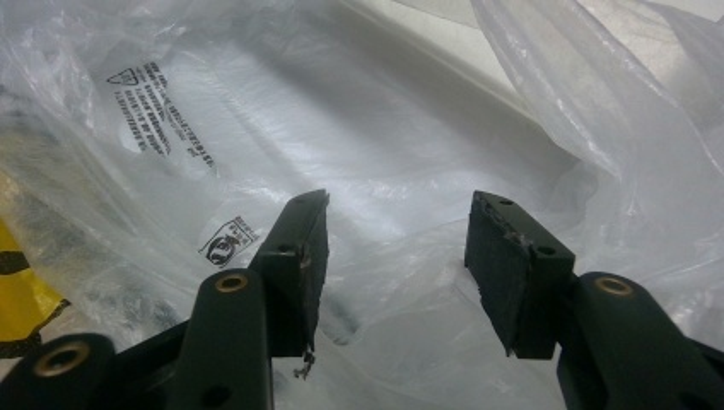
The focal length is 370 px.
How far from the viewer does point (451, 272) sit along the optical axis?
138 mm

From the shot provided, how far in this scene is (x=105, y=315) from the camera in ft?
0.417

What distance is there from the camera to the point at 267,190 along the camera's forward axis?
0.175 m

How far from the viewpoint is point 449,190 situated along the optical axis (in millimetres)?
176

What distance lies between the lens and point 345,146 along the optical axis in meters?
0.193

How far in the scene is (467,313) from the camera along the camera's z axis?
0.416ft

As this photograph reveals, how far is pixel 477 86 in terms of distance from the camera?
227 mm

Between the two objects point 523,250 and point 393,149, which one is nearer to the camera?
point 523,250

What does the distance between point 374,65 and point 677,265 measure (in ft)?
0.607

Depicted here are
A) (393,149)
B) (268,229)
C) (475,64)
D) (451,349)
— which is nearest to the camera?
(451,349)

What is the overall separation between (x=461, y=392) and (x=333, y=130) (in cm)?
13.8

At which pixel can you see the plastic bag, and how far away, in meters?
(258, 111), 0.209 meters

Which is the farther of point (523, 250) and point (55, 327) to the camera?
point (55, 327)

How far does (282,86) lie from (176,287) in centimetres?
13.7

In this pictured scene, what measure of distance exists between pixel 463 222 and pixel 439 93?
0.096 metres

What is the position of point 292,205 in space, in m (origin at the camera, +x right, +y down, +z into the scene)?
(-0.018, 0.000, 0.095)

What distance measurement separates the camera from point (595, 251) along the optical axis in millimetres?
153

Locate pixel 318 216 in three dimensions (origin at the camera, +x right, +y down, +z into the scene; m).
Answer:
(-0.010, 0.003, 0.091)
